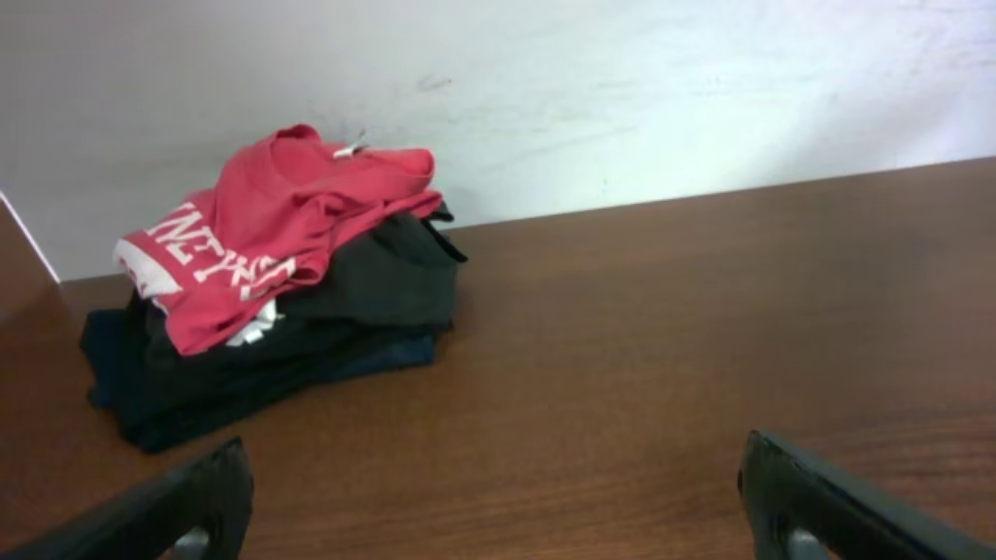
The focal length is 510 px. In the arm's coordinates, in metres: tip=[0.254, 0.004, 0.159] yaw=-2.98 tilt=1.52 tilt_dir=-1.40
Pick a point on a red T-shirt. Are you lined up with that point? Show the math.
Red T-shirt: at (243, 246)
Spot straight below the gripper: below the picture
Gap right in the picture ≈ -0.205 m
Gap up in the picture ≈ 0.281 m
Picture right, in the arm's axes = (cos(yaw), sin(yaw)) = (cos(-2.98), sin(-2.98)) = (-0.987, -0.161)
Picture up, in the arm's axes = (-sin(yaw), cos(yaw)) = (0.161, -0.987)
Move = gap right × picture right + gap up × picture up = -0.205 × (-0.987, -0.161) + 0.281 × (0.161, -0.987) = (0.248, -0.244) m
Target = tip + move = (0.254, 0.004) + (0.248, -0.244) = (0.502, -0.240) m
Distance to move = √(0.248² + (-0.244)²) = 0.348 m
Lined up (within 0.02 m)? 0.348 ≥ 0.02, so no
